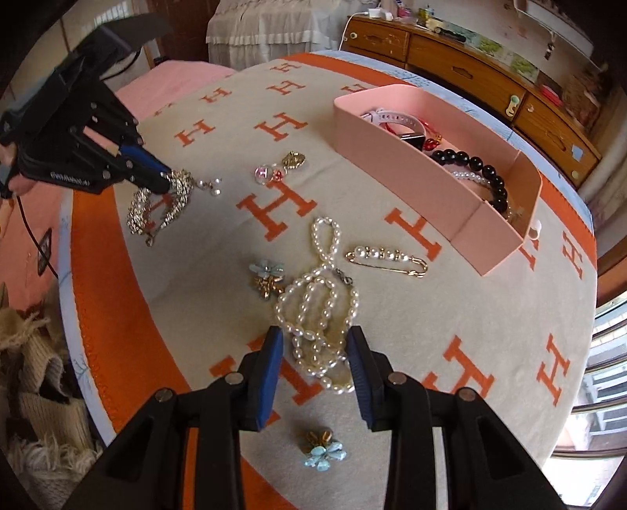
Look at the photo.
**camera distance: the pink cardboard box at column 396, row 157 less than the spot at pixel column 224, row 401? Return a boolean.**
false

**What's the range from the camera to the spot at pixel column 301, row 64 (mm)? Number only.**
325

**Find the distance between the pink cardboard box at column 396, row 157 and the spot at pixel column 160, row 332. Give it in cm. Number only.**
20.0

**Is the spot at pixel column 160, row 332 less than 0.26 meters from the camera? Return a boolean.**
true

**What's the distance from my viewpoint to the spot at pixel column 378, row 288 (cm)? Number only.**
14.2

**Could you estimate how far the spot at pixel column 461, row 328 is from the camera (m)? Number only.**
0.130

